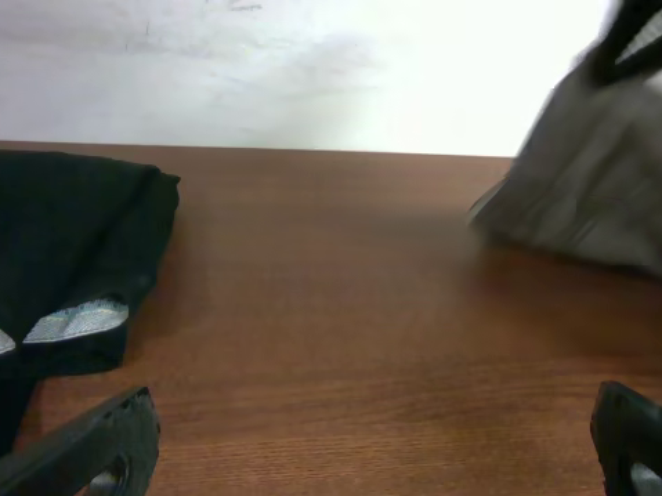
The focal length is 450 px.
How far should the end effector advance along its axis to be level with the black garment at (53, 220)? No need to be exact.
roughly 22 centimetres
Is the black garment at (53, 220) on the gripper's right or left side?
left
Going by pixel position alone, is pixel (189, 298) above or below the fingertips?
above
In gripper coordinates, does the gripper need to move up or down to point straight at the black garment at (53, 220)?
down
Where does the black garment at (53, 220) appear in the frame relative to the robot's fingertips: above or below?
above
